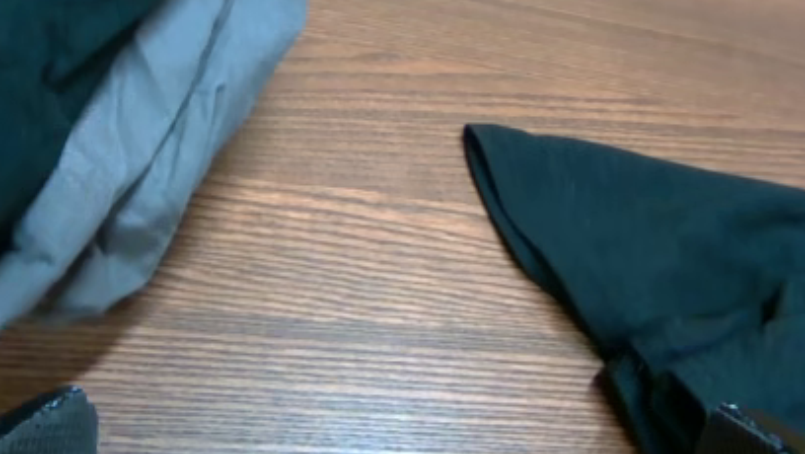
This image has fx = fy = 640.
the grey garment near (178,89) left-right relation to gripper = Left
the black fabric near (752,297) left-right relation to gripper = Right
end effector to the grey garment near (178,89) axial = 11.6 cm
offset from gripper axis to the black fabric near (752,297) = Right 17.4 cm and down 11.2 cm
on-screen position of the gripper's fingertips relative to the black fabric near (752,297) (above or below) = Below
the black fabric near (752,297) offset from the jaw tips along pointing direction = 19.2 cm
